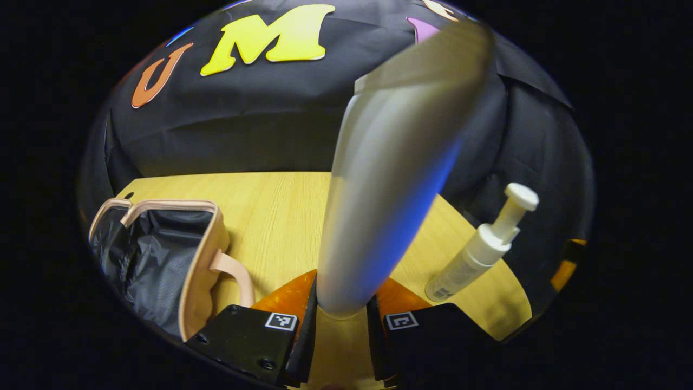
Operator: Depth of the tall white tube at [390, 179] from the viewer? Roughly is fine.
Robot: Approx. 2 inches
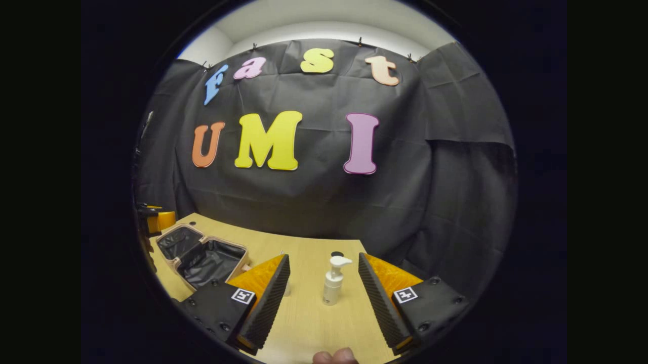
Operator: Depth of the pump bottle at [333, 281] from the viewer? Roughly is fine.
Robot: Approx. 14 inches
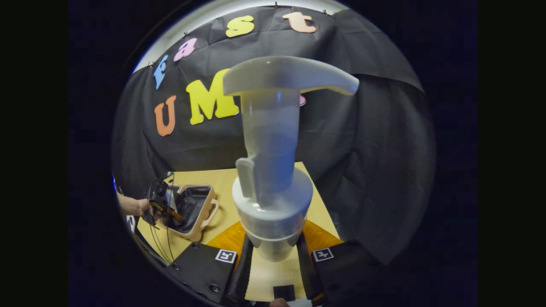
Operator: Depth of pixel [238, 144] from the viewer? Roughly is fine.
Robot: Approx. 34 inches
